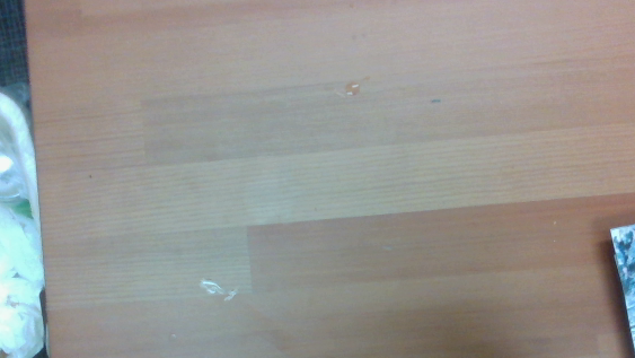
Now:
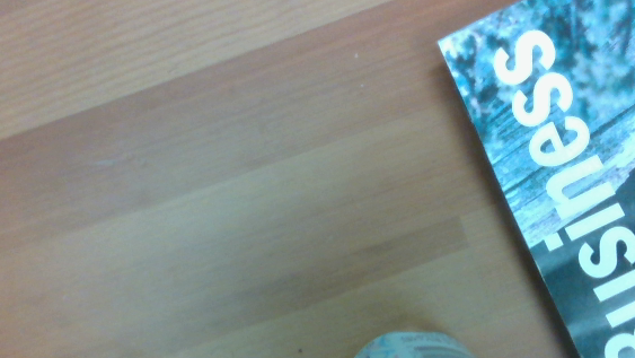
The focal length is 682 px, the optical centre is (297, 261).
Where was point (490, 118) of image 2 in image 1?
[632, 281]
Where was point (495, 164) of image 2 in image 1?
[629, 309]
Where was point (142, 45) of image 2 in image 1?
[427, 185]
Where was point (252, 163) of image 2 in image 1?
[475, 269]
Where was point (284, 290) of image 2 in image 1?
[476, 351]
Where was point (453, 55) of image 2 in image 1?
[618, 240]
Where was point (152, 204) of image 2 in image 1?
[408, 278]
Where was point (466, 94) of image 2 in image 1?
[621, 263]
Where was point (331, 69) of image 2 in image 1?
[537, 226]
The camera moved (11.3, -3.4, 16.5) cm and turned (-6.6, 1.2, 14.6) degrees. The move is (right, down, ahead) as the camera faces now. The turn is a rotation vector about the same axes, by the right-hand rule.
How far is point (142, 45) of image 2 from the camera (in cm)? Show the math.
Match in image 1: (427, 185)
Lens distortion: small
Corrected for the turn = (427, 185) rotated by (6.6, -1.2, -14.6) degrees = (381, 76)
Shift in x = 381 − 142 = 239 px
Pixels from centre = 381 − 297 = 84 px
Depth = (focal length × move right − pixels from centre × move ahead) / shift = (682 × 11.3 − 84 × 16.5) / 239 = (7706.6 − 1386) / 239 = 6320.6 / 239 = 26.4 cm
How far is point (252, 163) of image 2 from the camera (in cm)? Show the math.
Match in image 1: (475, 269)
Lens distortion: small
Corrected for the turn = (475, 269) rotated by (6.6, -1.2, -14.6) degrees = (448, 148)
Shift in x = 448 − 252 = 196 px
Pixels from centre = 448 − 297 = 151 px
Depth = (focal length × move right − pixels from centre × move ahead) / shift = (682 × 11.3 − 151 × 16.5) / 196 = (7706.6 − 2491.5) / 196 = 5215.1 / 196 = 26.6 cm
